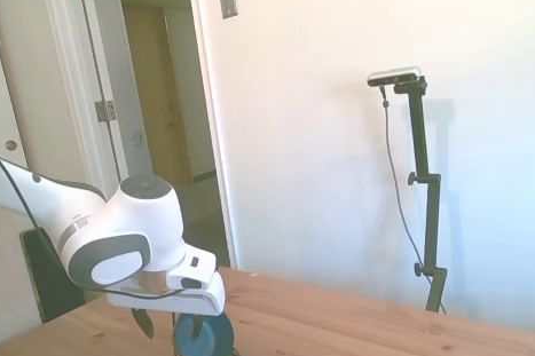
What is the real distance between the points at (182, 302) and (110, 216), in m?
0.220
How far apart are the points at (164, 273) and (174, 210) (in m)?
0.105
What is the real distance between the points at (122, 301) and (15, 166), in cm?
28.7
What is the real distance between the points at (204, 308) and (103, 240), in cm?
23.3
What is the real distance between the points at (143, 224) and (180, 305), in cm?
19.7
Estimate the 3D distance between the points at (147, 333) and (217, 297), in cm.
19.0
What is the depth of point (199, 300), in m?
0.737
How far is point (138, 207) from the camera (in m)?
0.601
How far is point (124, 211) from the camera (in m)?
0.600
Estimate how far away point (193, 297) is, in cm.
73.6
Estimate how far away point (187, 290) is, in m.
0.710
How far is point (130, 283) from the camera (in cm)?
73.2
